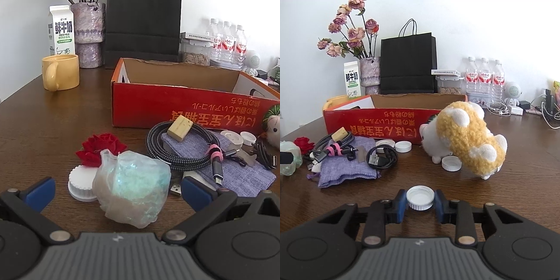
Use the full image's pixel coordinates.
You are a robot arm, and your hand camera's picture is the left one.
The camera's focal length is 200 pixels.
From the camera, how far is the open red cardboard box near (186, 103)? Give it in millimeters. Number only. 272
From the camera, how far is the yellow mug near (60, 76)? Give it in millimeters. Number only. 441
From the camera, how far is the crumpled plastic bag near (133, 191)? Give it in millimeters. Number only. 131
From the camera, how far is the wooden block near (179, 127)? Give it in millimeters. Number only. 240
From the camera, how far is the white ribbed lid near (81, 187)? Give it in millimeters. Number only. 176
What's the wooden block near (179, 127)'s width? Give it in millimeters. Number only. 23
